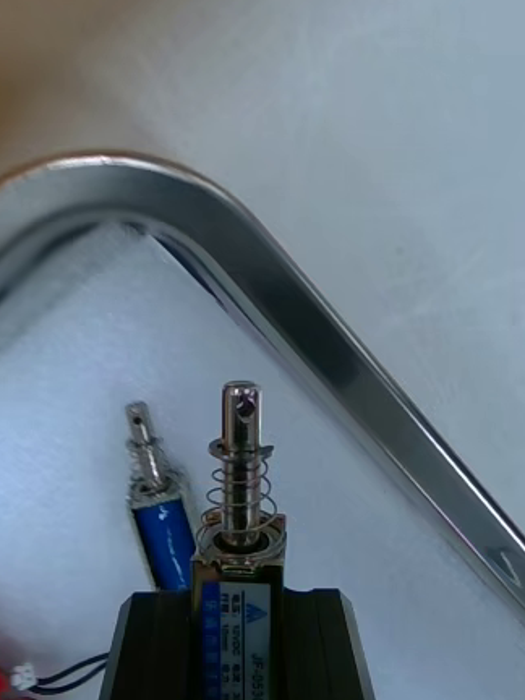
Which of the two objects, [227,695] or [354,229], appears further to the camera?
[354,229]

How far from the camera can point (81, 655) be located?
0.188 m

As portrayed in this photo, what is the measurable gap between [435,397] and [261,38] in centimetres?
10.4

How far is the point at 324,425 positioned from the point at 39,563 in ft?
0.284

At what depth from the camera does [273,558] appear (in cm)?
9.9

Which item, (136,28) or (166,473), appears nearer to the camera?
(136,28)

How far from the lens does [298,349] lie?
0.138 metres

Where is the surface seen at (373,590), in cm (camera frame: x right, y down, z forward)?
(3.3, 7.1, 19.5)

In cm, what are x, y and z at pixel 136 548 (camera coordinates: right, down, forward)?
(-3.5, 5.5, 17.8)

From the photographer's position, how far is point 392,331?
170 mm

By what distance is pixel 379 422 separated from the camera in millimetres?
147

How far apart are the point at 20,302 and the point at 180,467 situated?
0.060m

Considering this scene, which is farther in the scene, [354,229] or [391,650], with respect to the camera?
[391,650]

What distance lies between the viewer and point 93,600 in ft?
0.597

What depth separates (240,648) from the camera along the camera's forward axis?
9.6 cm

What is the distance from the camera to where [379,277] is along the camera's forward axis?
0.164m

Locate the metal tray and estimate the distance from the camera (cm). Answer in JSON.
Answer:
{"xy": [292, 294], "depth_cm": 13.2}

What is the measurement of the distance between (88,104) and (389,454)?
0.106 m
